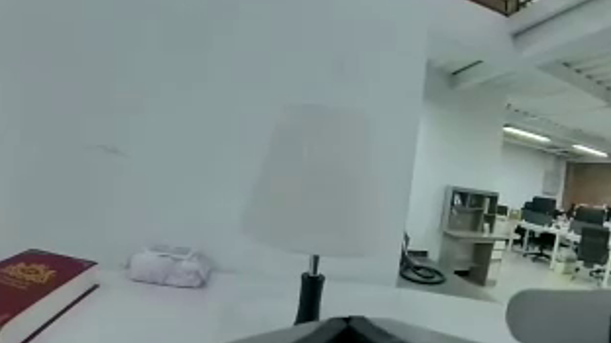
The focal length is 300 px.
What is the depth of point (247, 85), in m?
0.68
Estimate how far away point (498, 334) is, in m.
0.54
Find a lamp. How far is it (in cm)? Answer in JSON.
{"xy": [316, 187], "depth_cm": 33.5}
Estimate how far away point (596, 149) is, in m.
4.18
